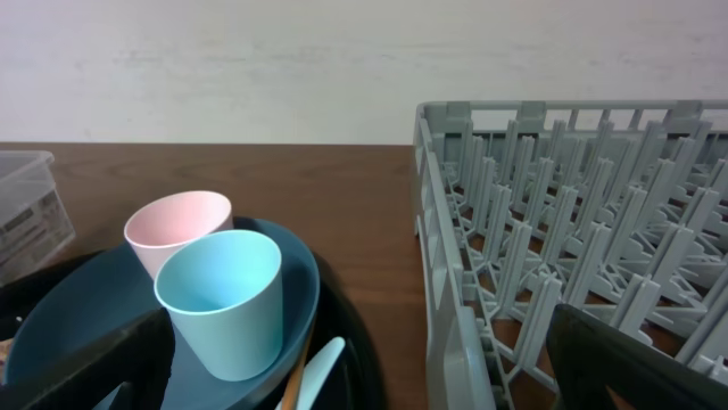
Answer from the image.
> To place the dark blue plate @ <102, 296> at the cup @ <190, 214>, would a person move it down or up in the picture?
up
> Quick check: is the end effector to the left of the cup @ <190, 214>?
No
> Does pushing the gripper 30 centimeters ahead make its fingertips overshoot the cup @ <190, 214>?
Yes
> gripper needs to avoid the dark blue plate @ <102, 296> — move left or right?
right
